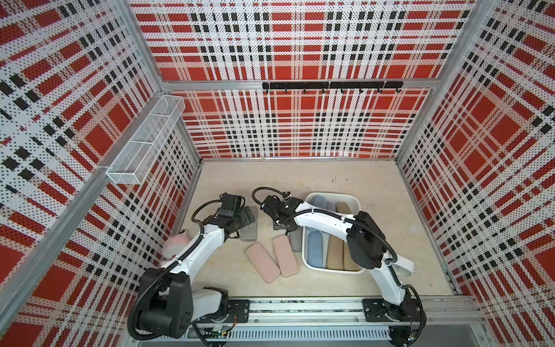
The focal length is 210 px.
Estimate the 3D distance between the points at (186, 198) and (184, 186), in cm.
7.2
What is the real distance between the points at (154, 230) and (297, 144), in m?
0.81
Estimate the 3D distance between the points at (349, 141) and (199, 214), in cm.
87.7
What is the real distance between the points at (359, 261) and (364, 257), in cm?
3.0
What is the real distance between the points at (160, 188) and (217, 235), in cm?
53.0
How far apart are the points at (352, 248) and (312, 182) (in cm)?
62.9
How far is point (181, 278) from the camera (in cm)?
42.1
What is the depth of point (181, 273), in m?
0.43
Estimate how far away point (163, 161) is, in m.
0.95
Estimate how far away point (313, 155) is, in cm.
127.3
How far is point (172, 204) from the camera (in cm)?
102.6
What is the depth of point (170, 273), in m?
0.43
